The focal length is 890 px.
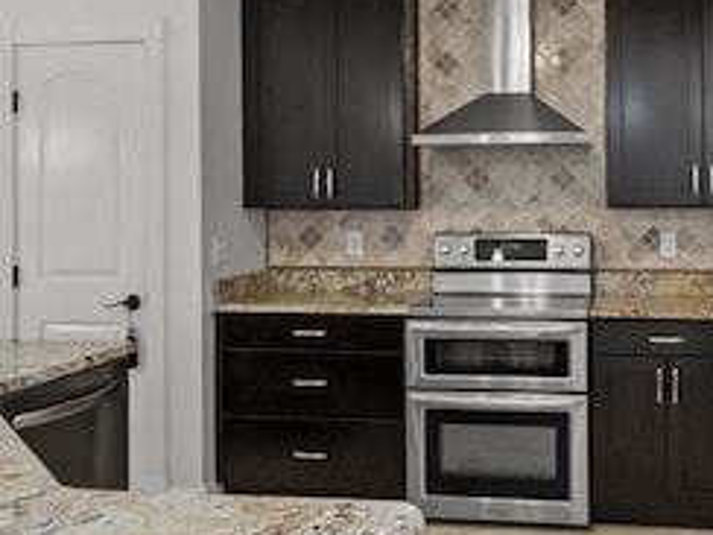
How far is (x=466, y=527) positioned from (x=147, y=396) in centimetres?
148

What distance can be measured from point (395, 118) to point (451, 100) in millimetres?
407

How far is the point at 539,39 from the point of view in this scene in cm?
430

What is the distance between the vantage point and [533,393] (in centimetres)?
368

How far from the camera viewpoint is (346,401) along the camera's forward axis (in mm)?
3950

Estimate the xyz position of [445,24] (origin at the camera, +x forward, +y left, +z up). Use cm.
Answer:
(445, -47, 122)

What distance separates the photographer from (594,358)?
11.9 feet

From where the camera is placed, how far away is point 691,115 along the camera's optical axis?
150 inches

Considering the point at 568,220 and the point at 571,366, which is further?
the point at 568,220

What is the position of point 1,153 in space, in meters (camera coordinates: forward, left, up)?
(4.22, 1.53, 0.51)

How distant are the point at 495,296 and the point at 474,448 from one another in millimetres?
827

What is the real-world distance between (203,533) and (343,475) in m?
2.86

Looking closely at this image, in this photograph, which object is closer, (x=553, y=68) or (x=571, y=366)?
(x=571, y=366)

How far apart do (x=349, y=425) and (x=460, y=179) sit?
4.40 feet

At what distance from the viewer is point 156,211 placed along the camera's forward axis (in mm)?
3983

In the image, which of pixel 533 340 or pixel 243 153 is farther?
pixel 243 153

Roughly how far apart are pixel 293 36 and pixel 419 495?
219 centimetres

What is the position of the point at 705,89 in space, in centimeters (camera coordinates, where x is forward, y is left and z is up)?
(379, -157, 80)

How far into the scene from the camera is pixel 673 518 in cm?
357

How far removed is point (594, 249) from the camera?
426 cm

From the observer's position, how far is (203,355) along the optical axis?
4.01m
